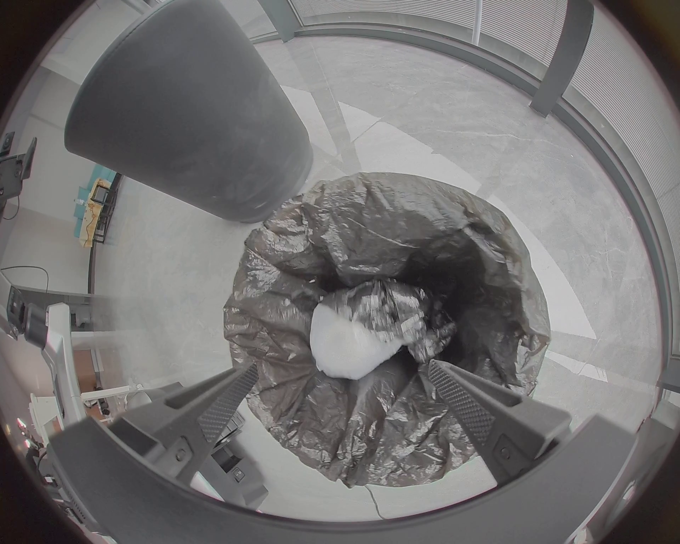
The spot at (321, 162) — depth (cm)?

40.2cm.

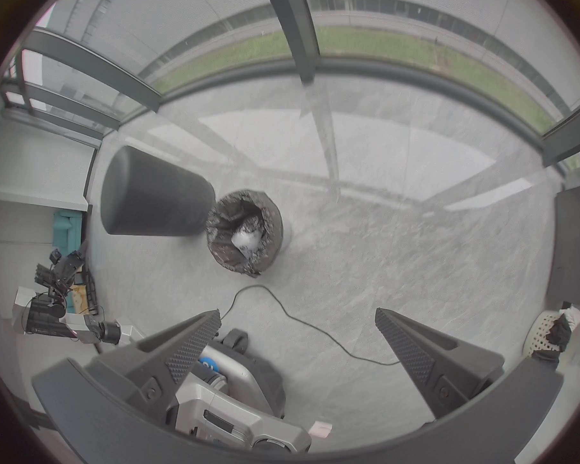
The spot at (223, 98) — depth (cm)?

75.9cm.

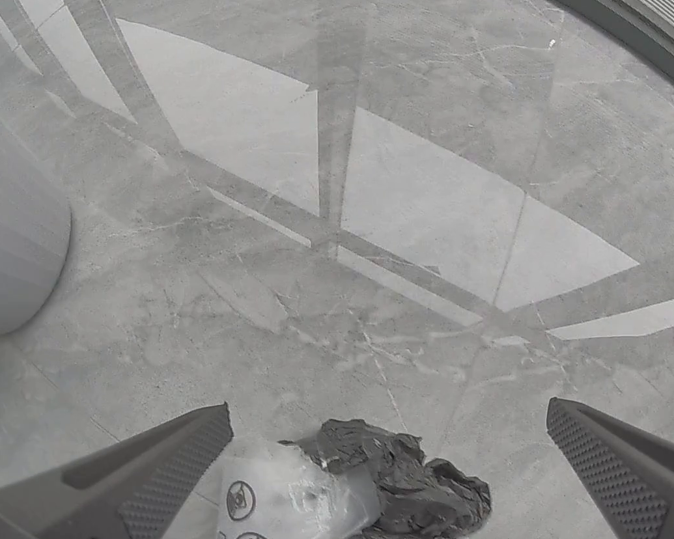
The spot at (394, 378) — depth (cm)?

27.1cm.

